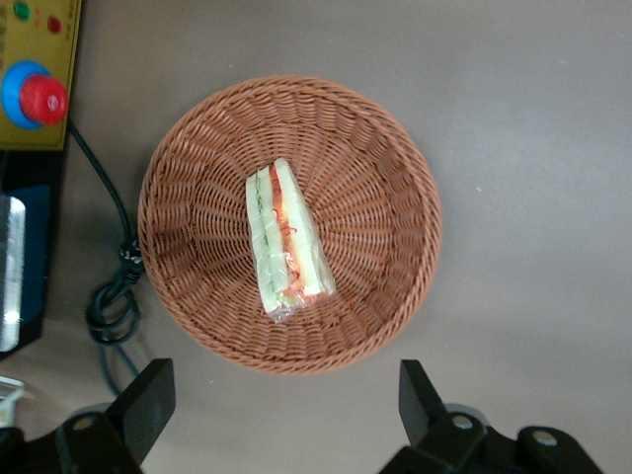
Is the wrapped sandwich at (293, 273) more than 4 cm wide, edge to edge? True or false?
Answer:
true
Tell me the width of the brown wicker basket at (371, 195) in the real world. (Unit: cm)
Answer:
28.9 cm
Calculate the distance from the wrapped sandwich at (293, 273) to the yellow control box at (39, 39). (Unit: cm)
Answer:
30.2 cm
